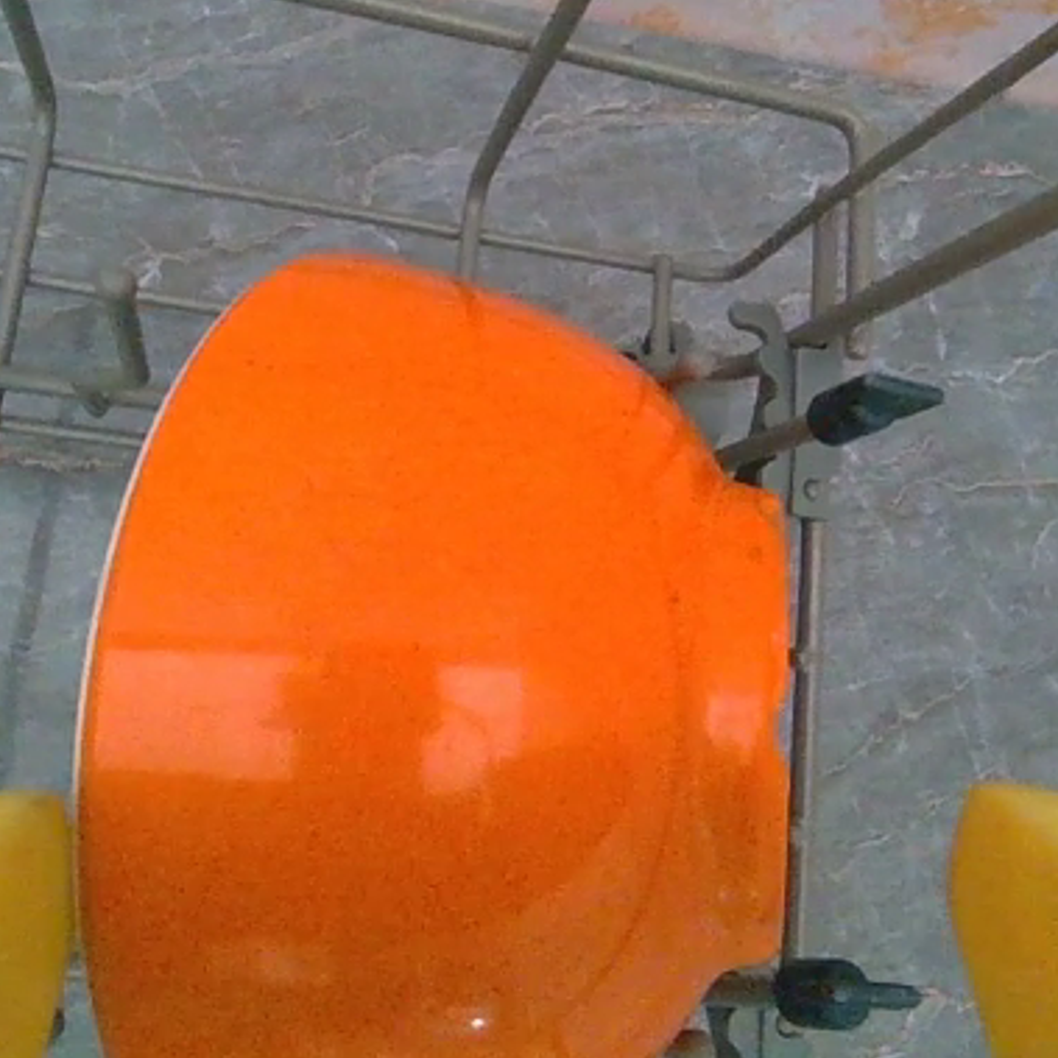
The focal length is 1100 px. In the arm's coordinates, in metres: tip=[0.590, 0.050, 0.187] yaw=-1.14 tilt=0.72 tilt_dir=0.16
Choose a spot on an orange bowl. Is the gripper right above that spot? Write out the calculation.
Orange bowl: pixel (445, 690)
Spot straight below the gripper: (491, 825)
Offset right in the picture ~ -0.005 m
Offset up in the picture ~ 0.012 m
Picture right, in the arm's axes = (cos(yaw), sin(yaw)) = (cos(-1.14), sin(-1.14)) = (0.418, -0.909)
Picture up, in the arm's axes = (-sin(yaw), cos(yaw)) = (0.909, 0.418)
Move = offset right * picture right + offset up * picture up = -0.005 * (0.418, -0.909) + 0.012 * (0.909, 0.418) = (0.009, 0.010) m
Goal = tip + move = (0.590, 0.050) + (0.009, 0.010) = (0.599, 0.060) m
Distance to move = sqrt(0.009**2 + 0.010**2) = 0.013 m
Lined up (within 0.02 m)? 0.013 < 0.02, so yes
